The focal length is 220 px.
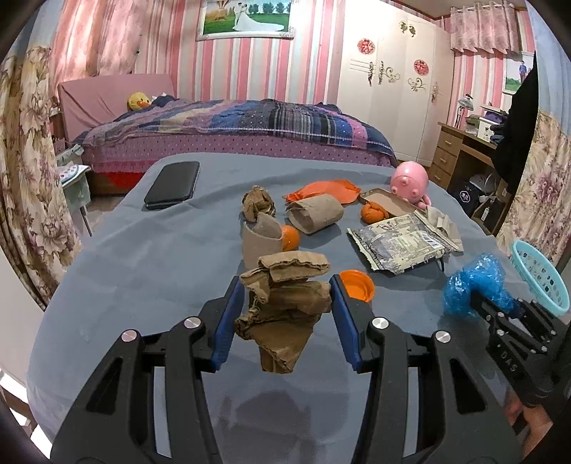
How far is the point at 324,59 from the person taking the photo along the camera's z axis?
2.31 meters

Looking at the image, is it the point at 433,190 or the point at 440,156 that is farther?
the point at 440,156

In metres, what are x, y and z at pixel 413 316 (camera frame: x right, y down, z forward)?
(0.128, 0.089, 0.180)

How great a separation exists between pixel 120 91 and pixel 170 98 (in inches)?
31.28

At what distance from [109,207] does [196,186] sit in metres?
1.38

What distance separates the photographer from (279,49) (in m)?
2.22

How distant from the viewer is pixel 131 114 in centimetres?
144.6

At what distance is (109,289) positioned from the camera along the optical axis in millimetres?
170

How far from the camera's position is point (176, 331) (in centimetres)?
6.6

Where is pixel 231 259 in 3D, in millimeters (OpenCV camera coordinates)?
(-57, 35, 231)

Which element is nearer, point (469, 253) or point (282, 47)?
point (469, 253)

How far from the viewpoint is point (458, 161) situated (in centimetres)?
154.5

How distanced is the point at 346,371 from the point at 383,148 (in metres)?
1.18

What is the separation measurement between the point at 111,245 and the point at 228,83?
3.07 metres

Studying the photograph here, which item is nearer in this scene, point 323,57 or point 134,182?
point 134,182

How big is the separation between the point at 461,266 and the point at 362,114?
8.071ft

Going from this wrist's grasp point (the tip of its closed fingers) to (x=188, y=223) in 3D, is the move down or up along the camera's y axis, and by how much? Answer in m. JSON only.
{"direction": "up", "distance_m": 0.039}

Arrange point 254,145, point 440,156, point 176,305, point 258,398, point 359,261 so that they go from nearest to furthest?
point 258,398 → point 176,305 → point 359,261 → point 254,145 → point 440,156

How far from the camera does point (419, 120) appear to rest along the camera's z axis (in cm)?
216.1

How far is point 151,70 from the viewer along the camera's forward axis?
1907 mm

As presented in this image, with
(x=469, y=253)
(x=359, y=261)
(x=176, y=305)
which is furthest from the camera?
(x=469, y=253)

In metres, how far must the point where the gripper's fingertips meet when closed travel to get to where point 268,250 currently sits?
0.06

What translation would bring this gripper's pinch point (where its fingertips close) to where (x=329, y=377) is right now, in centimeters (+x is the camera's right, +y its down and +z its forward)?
(3.4, 7.8, 0.4)

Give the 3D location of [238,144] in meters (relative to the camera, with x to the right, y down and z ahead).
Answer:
(-0.241, -0.432, 1.081)

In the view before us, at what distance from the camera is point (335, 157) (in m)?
1.11

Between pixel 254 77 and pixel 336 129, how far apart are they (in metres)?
2.15

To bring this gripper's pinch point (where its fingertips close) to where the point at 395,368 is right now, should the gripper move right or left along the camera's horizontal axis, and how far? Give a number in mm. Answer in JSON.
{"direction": "right", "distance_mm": 33}
